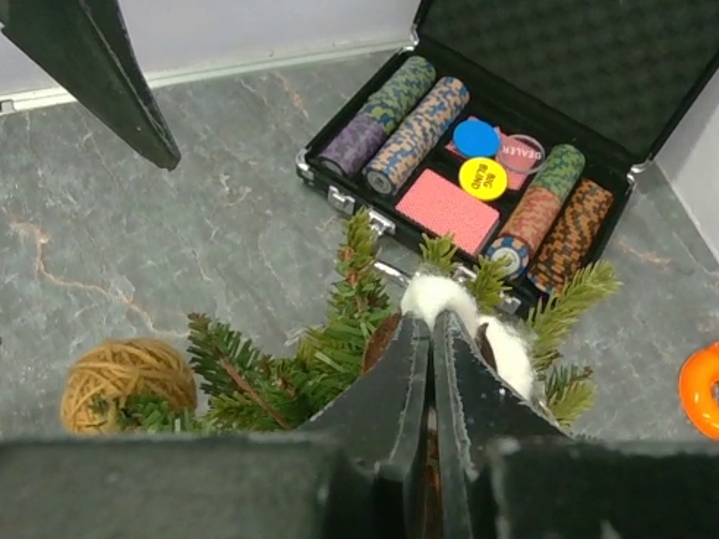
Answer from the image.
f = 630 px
[INFO] measured depth of the spot at (308, 161): 61 cm
[INFO] the spot at (185, 309) depth (from camera): 57 cm
[INFO] the spot at (464, 151)/the white tuft @ (429, 290) farther from lens: the spot at (464, 151)
[INFO] the spot at (362, 342) distance from lens: 21 cm
[INFO] viewer distance to the spot at (223, 353): 32 cm
[INFO] the spot at (686, 53) depth value: 57 cm
[INFO] point-to-point distance the spot at (308, 161)–the white tuft @ (429, 290): 48 cm
[INFO] camera-to-spot at (536, 131) distance: 66 cm
